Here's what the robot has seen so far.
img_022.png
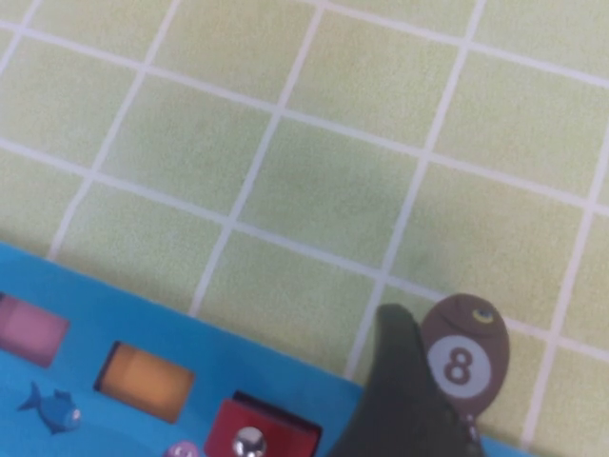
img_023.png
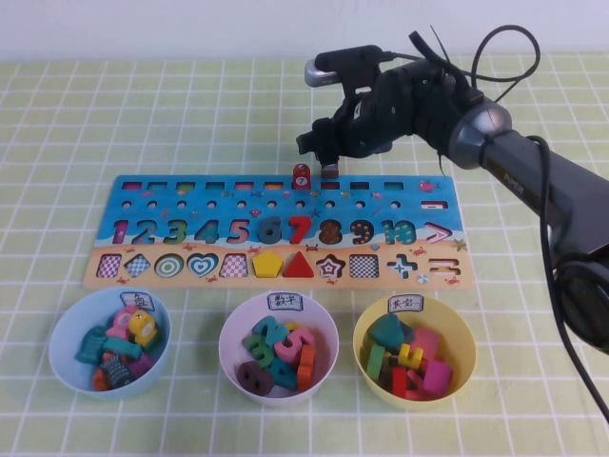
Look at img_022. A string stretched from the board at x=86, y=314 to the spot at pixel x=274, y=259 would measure 5.8 cm.
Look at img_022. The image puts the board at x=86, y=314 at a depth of 17.2 cm.
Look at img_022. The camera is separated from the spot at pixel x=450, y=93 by 18.5 cm.
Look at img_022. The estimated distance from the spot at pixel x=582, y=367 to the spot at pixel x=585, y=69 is 9.3 cm.
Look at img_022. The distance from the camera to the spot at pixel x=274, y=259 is 17.5 cm.
